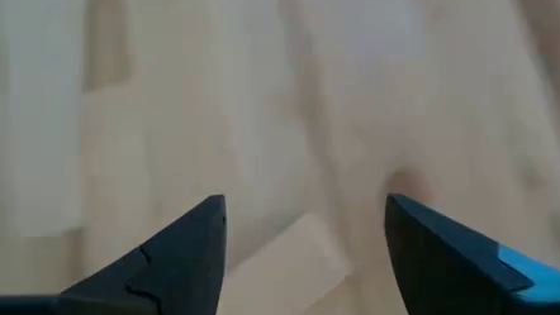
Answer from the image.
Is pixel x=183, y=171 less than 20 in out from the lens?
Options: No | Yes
Yes

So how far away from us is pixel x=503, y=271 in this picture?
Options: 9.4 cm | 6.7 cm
6.7 cm

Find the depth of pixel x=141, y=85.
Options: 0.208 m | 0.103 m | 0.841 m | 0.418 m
0.208 m

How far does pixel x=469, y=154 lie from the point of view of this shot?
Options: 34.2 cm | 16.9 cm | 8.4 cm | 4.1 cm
16.9 cm

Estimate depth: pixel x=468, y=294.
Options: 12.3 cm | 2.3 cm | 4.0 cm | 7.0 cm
7.0 cm

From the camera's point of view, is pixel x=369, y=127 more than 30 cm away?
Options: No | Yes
No

